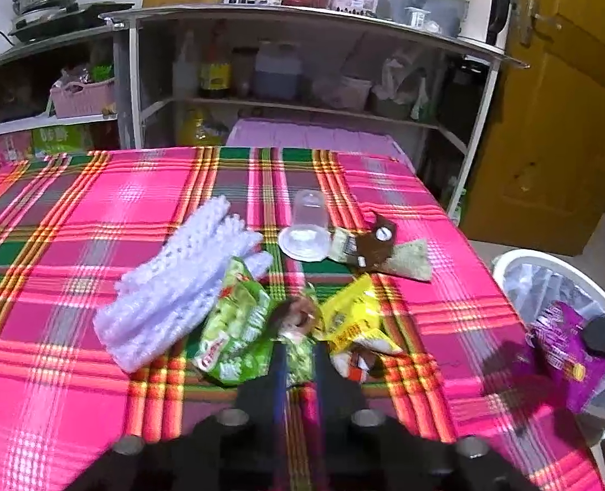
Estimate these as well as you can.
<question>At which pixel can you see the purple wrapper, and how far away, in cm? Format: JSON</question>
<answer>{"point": [559, 350], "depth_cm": 13.3}</answer>
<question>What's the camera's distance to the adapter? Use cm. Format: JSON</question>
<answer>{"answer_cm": null}</answer>
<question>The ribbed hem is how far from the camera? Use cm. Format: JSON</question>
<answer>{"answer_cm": null}</answer>
